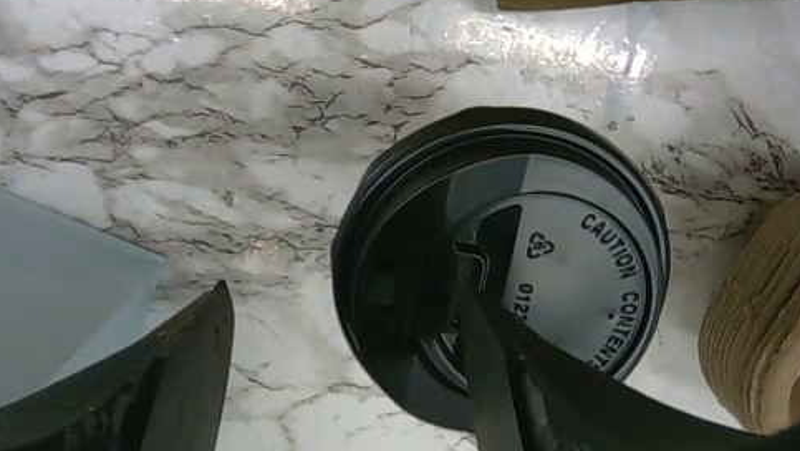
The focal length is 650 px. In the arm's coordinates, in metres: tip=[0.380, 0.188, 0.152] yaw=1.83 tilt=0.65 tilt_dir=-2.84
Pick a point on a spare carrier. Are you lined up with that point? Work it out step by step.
Spare carrier: at (799, 297)
Where the gripper would land, going straight down: (349, 286)
Error right in the image ≈ 0.140 m
Error up in the image ≈ -0.019 m
Image right, in the arm's axes = (cos(yaw), sin(yaw)) = (cos(1.83), sin(1.83)) = (-0.256, 0.967)
Image up, in the arm's axes = (-sin(yaw), cos(yaw)) = (-0.967, -0.256)
Move = error right × image right + error up × image up = 0.140 × (-0.256, 0.967) + (-0.019) × (-0.967, -0.256) = (-0.017, 0.140) m
New position = tip + move = (0.380, 0.188) + (-0.017, 0.140) = (0.363, 0.328) m
Length of the move = √((-0.017)² + 0.140²) = 0.141 m
Lined up (within 0.02 m)? 0.141 ≥ 0.02, so no
